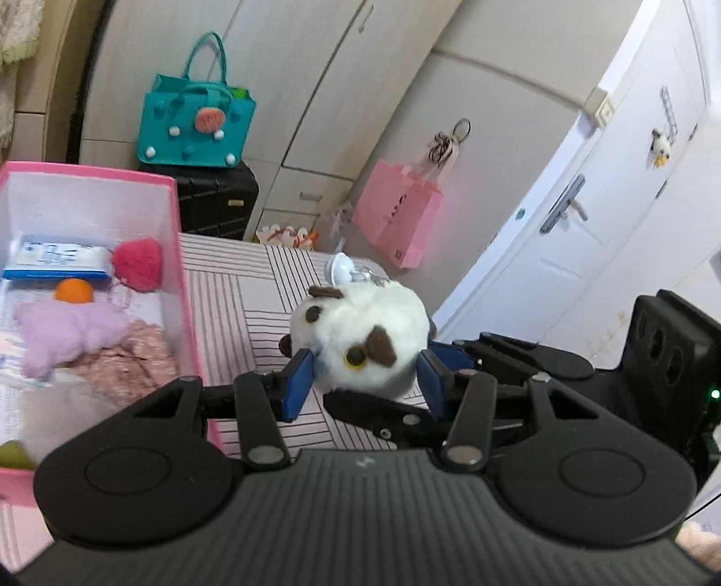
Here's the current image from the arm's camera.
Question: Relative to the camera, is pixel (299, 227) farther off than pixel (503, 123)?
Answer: Yes

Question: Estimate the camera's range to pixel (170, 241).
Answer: 0.269 m

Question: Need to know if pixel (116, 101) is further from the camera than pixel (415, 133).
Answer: No

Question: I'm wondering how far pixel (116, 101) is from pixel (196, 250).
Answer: 0.703 m

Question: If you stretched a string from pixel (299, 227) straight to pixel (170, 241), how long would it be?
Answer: 1.147 m

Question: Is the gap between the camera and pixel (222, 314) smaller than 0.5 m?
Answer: Yes

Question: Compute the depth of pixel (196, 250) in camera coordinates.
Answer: 0.406 m

